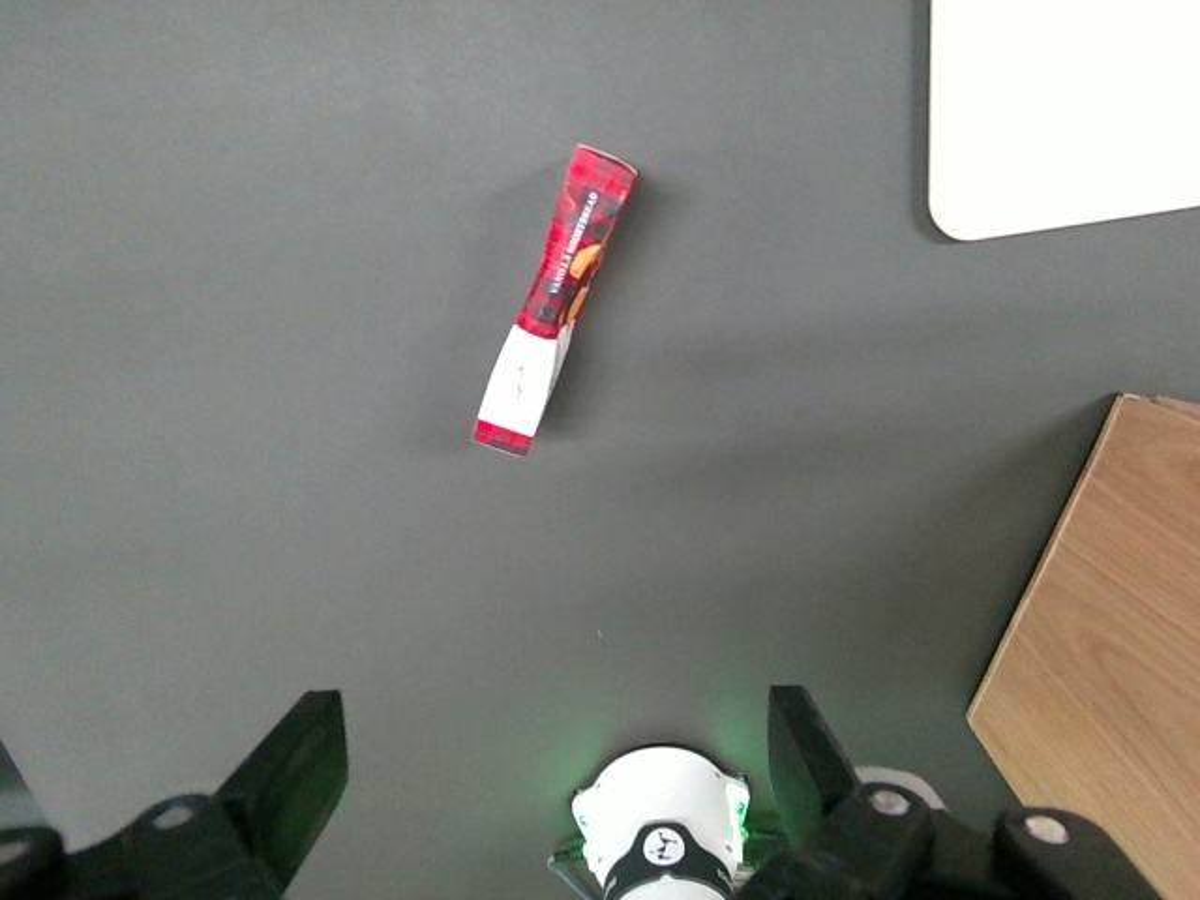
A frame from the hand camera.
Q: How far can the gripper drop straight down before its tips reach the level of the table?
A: The tips are 18.0 in up.
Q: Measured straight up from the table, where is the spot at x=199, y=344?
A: It's 0.0 in up.
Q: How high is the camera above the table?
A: The camera is at 23.2 in.
